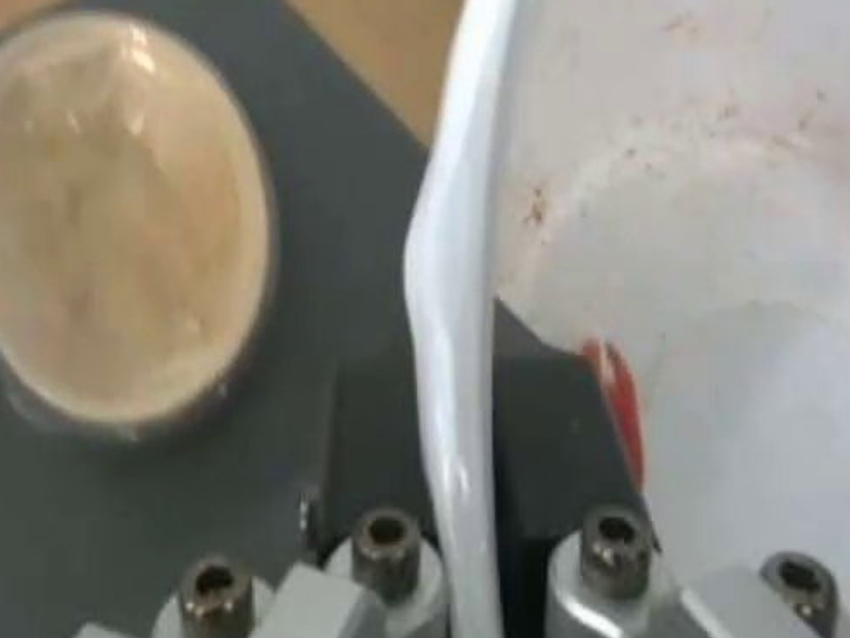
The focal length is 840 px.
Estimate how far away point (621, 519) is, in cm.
9.7
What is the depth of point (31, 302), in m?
0.405
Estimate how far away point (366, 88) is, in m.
0.576
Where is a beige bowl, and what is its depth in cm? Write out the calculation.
Position in the image: (109, 192)
Edge pixels: (69, 16), (152, 430)
Span in pixels = √((152 − 69)² + (430 − 16)²) = 422 px
Physical span ≈ 21.6 cm
Distance = focal length × physical span ÷ span in pixels = 840 × 21.6 ÷ 422 = 43.0 cm
